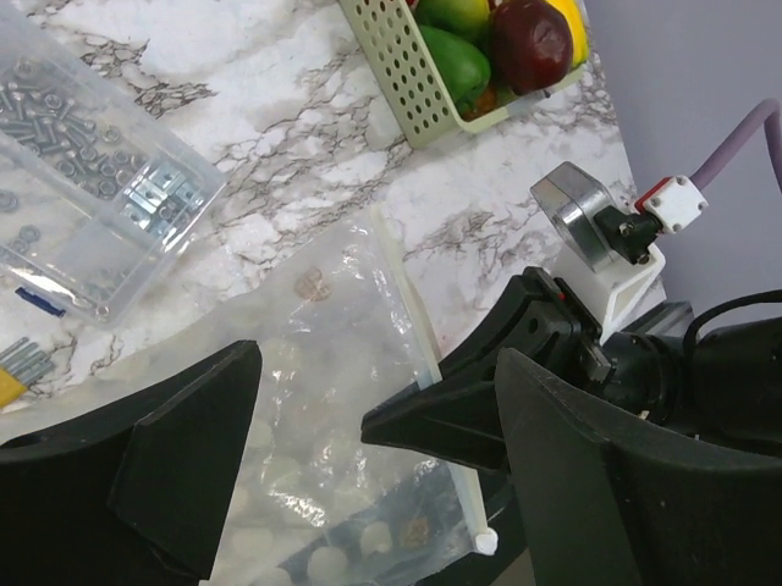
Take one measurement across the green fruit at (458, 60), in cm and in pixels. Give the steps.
Physical size ≈ 4.3 cm
Edge pixels: (438, 71), (480, 50)
Apparent size = √((480 - 438)² + (71 - 50)²) = 47 px
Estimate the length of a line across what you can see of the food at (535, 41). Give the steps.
Physical size ≈ 6.9 cm
Edge pixels: (491, 54), (569, 32)
Apparent size = √((569 - 491)² + (54 - 32)²) = 81 px
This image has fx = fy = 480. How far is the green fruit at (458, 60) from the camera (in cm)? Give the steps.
Depth = focal length × physical size / apparent size = 480 × 4.3 / 47 = 43.9 cm
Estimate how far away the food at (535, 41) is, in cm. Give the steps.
Depth = focal length × physical size / apparent size = 480 × 6.9 / 81 = 40.9 cm
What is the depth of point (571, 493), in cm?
8.4
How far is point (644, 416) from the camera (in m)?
0.248
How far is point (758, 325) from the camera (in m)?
0.218
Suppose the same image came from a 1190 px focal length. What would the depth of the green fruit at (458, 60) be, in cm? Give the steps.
Depth = focal length × physical size / apparent size = 1190 × 4.3 / 47 = 108.9 cm
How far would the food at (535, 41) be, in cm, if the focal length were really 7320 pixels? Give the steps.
Depth = focal length × physical size / apparent size = 7320 × 6.9 / 81 = 623.6 cm
